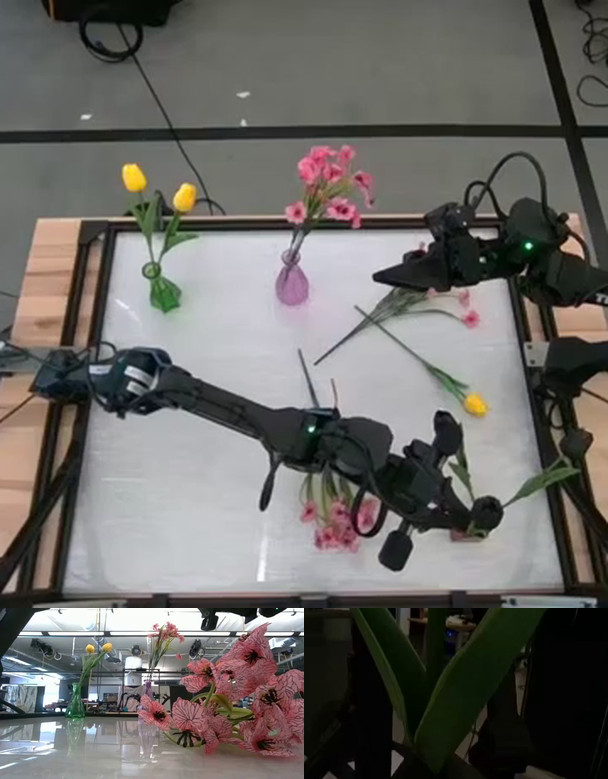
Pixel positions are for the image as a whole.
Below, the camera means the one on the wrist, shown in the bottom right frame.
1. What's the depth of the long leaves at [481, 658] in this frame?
Roughly 8.8 cm.
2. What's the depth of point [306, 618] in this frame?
Roughly 103.2 cm.
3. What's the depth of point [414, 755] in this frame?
Roughly 9.6 cm.
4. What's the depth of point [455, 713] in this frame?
Roughly 9.2 cm.
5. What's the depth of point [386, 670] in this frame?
Roughly 10.1 cm.
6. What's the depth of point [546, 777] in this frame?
Roughly 232.6 cm.
